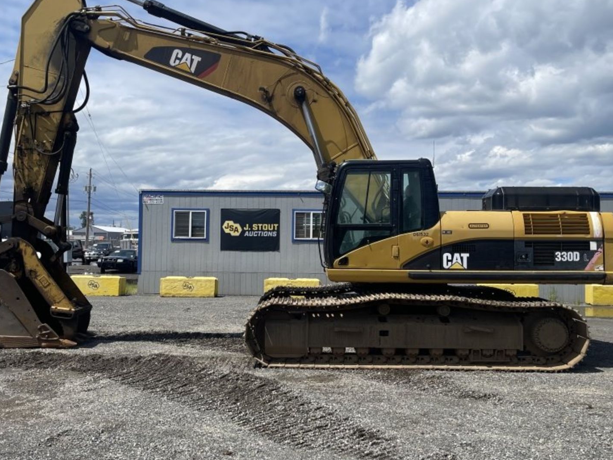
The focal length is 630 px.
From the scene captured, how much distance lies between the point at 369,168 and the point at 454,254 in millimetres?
1660

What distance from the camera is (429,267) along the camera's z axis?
862cm

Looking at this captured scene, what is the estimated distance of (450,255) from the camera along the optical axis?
8.64 meters

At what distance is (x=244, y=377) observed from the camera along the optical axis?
7869mm

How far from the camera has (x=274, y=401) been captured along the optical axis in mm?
6816

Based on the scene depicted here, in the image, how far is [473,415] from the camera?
21.0ft

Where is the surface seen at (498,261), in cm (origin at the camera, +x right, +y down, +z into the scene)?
(264, 43, 868)

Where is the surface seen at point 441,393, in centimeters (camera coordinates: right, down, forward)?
(155, 188, 727)

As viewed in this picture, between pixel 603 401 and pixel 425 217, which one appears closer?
pixel 603 401

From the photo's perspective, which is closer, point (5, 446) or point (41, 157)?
point (5, 446)

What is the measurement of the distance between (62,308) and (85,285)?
10247 mm

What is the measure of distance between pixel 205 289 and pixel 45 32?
10.8m

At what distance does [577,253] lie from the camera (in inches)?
344

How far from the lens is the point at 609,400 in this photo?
7.02 m

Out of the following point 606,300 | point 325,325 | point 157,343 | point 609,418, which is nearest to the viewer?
point 609,418

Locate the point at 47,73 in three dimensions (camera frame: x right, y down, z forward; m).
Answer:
(-4.11, -2.48, 9.82)

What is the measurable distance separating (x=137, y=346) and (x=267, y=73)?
4797 mm

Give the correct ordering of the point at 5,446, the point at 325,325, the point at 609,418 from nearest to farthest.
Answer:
1. the point at 5,446
2. the point at 609,418
3. the point at 325,325

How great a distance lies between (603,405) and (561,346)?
6.25ft

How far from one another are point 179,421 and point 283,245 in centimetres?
1448

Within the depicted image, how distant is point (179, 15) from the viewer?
9.87 meters

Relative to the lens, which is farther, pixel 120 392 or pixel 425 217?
pixel 425 217

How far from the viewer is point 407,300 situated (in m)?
8.45
